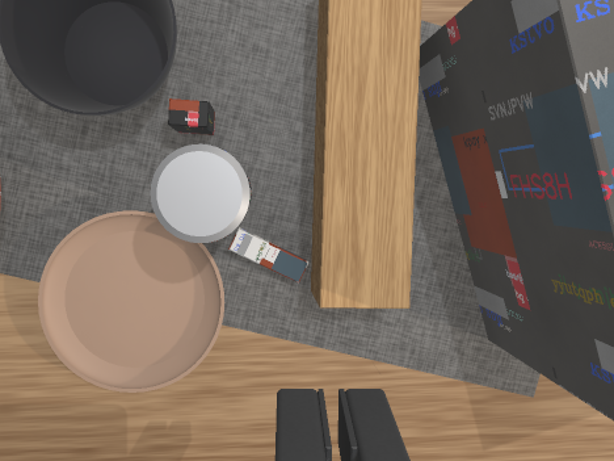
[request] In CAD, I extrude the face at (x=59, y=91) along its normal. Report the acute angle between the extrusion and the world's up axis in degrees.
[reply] Approx. 77 deg.
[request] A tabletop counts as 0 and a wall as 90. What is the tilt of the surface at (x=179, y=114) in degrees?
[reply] Approx. 0 deg.
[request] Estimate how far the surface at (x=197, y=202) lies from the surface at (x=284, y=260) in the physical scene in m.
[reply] Approx. 0.136 meters.
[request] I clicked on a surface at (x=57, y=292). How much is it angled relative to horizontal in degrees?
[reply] Approx. 24 deg.
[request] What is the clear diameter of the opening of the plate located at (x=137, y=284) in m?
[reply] Approx. 0.134 meters.
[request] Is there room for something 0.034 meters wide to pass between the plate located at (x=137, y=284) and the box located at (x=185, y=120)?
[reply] Yes.
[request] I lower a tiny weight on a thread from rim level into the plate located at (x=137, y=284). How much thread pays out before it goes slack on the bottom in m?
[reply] Approx. 0.010 meters.
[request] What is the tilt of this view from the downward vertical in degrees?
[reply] Approx. 7 deg.
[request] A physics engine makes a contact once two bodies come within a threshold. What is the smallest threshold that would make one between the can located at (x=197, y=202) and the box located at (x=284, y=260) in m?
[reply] Approx. 0.005 meters.
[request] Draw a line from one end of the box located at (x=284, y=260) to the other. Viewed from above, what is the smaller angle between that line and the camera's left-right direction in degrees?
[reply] Approx. 26 deg.
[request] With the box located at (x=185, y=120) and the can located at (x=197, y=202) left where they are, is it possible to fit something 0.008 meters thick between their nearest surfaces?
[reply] Yes.
